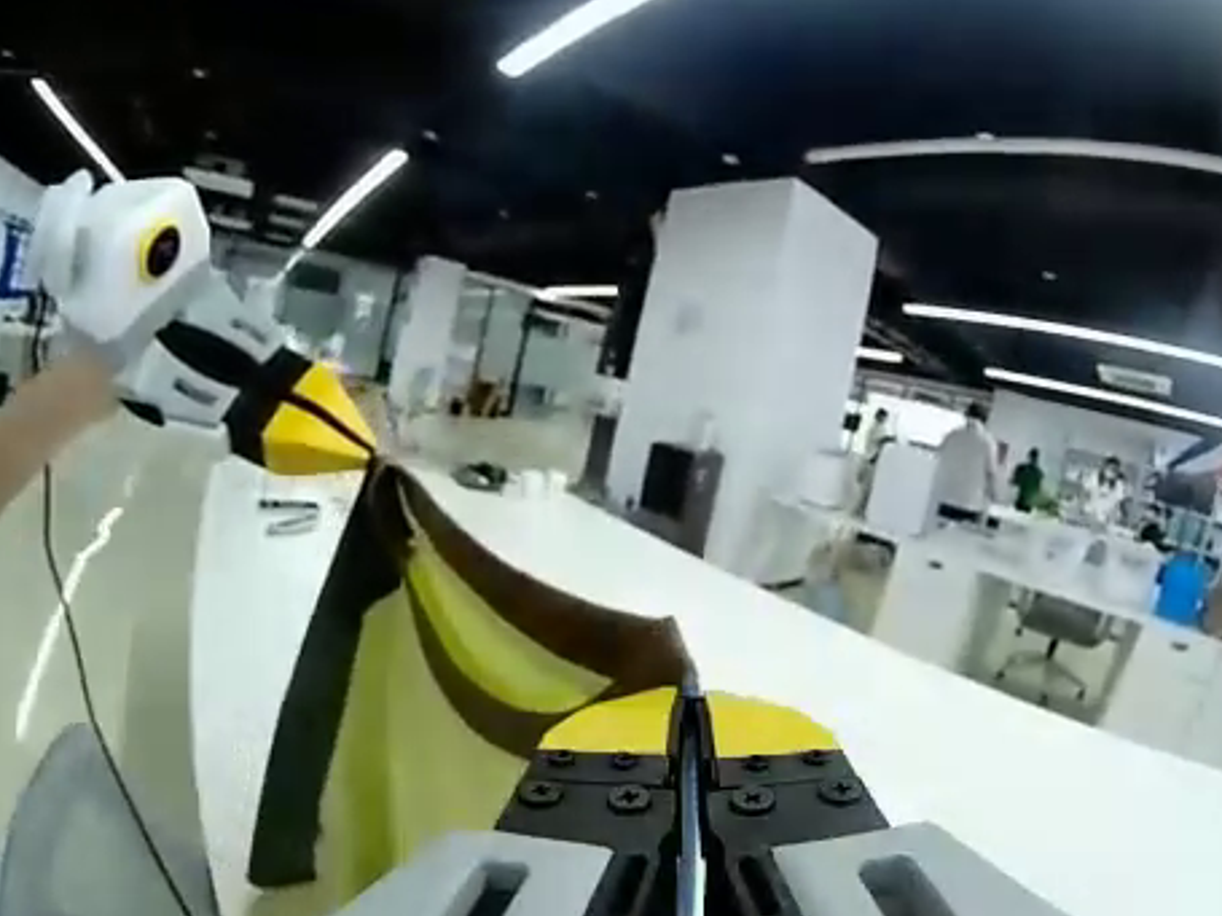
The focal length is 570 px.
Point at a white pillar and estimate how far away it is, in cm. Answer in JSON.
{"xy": [761, 275], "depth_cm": 308.5}
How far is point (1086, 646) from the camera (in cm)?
243.2
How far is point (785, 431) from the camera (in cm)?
330.2
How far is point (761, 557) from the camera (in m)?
3.356
